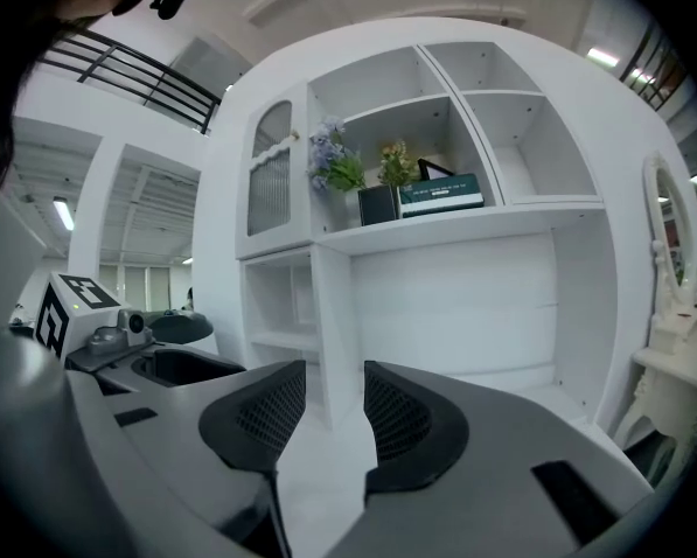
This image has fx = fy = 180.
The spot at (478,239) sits 47.1 cm from the camera.
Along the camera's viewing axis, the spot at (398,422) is 7.6 cm out.
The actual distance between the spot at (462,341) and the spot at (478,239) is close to 31.8 cm.
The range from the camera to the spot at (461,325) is 49.2 cm.
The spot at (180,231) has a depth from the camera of 265.6 cm.
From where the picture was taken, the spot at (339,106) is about 54.7 cm away.
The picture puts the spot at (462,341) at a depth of 48.9 cm.
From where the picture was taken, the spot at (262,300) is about 55.7 cm away.
